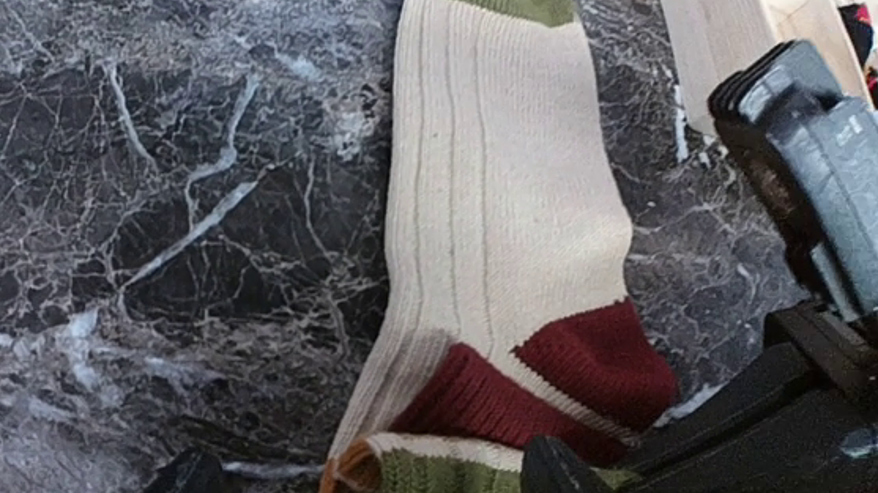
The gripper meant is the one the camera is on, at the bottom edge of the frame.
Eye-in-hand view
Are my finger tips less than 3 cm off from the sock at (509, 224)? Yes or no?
No

